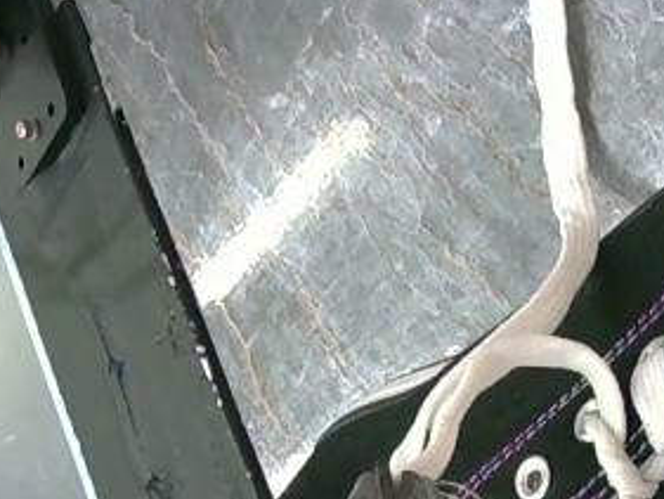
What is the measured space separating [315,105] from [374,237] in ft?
0.17

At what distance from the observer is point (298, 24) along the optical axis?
320 mm

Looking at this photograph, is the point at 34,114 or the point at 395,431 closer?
the point at 395,431

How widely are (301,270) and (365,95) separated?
65 mm

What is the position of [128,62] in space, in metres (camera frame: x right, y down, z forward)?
(-0.083, -0.076, 0.401)

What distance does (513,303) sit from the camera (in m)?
0.26

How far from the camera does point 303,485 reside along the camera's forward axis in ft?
0.82

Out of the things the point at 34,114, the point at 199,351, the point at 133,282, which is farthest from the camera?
the point at 34,114

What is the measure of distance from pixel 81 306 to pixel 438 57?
0.23m

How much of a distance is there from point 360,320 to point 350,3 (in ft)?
0.33

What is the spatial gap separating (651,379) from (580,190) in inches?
2.98

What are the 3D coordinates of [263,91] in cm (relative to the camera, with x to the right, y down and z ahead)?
(-2.3, -5.4, 33.6)

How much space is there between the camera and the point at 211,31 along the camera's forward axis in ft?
1.17

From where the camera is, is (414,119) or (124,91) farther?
(124,91)

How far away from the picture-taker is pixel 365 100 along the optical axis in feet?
0.98

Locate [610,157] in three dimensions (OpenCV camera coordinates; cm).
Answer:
(7.0, -2.3, 23.2)

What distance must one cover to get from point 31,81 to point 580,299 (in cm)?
32.2

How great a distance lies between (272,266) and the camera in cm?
33.6

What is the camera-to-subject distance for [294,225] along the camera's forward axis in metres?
0.33

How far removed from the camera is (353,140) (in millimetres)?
303

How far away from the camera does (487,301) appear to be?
26.3cm

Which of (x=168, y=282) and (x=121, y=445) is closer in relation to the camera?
(x=168, y=282)

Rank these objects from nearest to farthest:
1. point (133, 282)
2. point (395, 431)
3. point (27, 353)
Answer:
point (395, 431) → point (133, 282) → point (27, 353)
